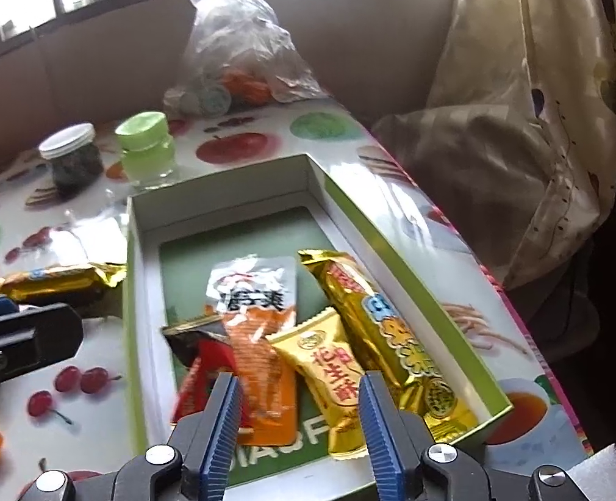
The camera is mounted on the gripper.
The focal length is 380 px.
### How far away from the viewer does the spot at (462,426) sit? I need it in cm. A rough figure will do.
14 cm

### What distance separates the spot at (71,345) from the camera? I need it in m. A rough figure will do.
0.11 m

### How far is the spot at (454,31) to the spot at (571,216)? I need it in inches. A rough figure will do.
15 in

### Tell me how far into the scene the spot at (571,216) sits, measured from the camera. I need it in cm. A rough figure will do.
45 cm

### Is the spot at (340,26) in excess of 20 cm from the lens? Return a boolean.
True

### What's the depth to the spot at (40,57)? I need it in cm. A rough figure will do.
48 cm

